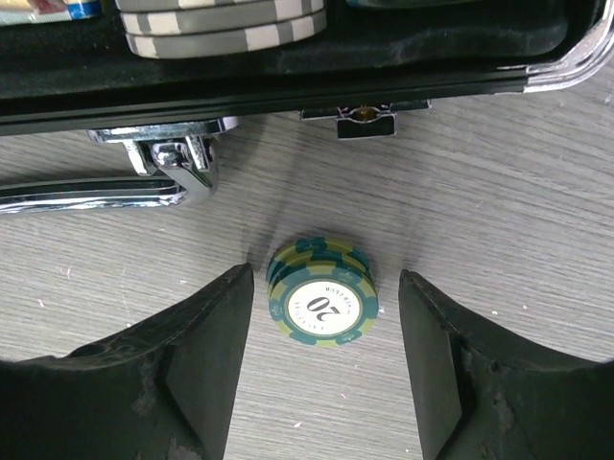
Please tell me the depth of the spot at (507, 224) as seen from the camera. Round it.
5 inches.
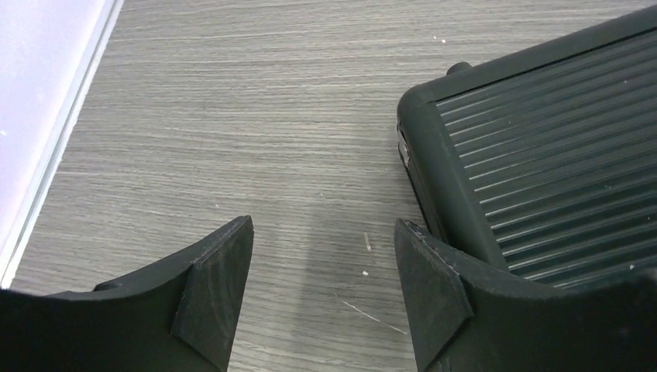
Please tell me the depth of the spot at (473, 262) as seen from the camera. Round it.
4 inches.
